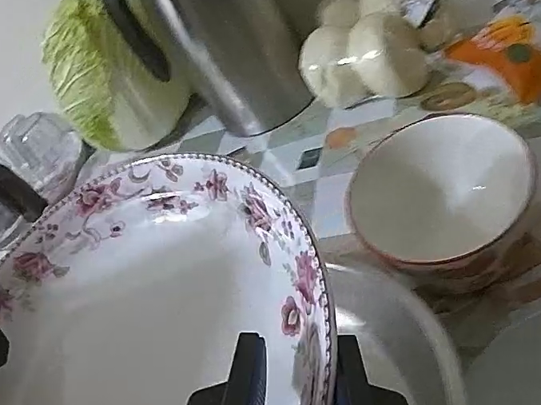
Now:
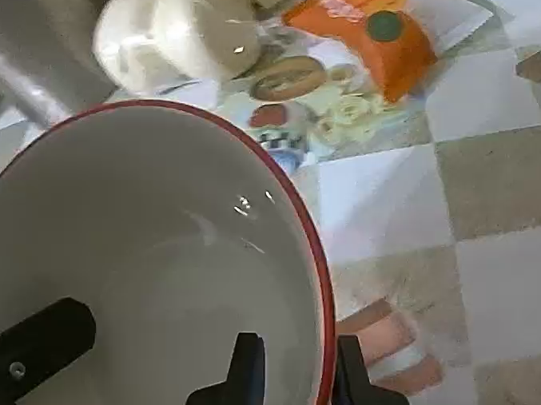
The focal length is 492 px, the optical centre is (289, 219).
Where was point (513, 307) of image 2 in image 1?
out of view
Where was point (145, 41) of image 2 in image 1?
[343, 60]
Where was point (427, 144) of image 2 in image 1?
out of view
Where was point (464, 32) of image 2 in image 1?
out of view
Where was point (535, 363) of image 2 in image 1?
out of view
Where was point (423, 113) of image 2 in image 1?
out of view
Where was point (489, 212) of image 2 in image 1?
out of view
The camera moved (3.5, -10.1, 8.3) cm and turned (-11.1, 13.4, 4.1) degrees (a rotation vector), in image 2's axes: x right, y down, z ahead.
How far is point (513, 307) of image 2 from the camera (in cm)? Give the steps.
Same point in image 1: out of view, so can't triangulate
Depth by eye ≈ 21.4 cm
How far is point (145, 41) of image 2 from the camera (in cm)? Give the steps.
Same point in image 1: (343, 60)
Lens distortion: too large to triangulate
Depth by eye ≈ 30.6 cm
